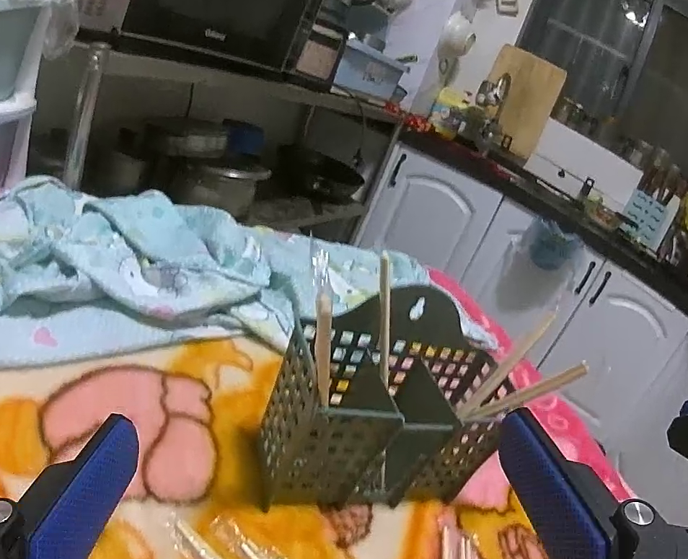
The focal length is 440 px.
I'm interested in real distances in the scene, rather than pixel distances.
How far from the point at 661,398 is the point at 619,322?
0.31m

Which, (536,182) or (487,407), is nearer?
(487,407)

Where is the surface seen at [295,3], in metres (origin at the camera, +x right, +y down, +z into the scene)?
(-0.085, -0.542, 0.751)

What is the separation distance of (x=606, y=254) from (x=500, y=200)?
0.41m

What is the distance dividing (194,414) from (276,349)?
0.429ft

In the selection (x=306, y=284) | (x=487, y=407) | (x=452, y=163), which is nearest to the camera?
(x=487, y=407)

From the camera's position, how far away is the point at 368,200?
1.61 metres

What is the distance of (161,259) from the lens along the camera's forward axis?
436 mm

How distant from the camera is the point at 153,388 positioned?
334mm

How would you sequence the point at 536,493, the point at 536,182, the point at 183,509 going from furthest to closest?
1. the point at 536,182
2. the point at 183,509
3. the point at 536,493

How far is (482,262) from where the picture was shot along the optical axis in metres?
1.49

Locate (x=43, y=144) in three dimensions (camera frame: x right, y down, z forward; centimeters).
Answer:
(-61.4, -29.0, 74.0)

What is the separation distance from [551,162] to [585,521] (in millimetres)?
2016

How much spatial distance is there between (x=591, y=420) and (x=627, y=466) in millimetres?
277

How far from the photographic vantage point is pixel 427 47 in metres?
1.64

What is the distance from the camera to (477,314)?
2.407ft

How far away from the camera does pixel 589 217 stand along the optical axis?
1528 mm

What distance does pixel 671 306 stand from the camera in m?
1.21

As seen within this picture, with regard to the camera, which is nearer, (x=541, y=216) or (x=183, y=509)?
(x=183, y=509)

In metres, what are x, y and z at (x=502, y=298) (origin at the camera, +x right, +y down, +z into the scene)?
(0.551, 0.061, 1.482)

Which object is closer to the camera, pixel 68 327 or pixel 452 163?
pixel 68 327

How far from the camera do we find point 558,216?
132.9cm

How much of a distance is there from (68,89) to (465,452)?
3.327ft
